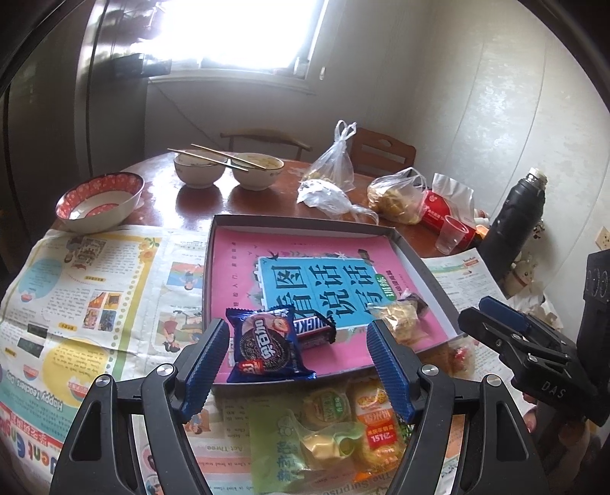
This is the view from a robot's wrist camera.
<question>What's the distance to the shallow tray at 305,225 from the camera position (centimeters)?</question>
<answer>35.0 centimeters or so.</answer>
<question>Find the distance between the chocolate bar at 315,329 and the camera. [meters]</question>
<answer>Around 0.212 meters.</answer>
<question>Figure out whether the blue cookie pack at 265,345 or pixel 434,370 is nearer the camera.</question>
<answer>Pixel 434,370 is the nearer one.</answer>
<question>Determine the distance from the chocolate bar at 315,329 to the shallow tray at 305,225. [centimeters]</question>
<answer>Around 18.2 centimeters, point to point.</answer>
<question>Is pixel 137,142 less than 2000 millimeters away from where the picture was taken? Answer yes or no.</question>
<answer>Yes</answer>
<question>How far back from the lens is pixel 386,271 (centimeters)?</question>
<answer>Depth: 33.9 centimeters.</answer>
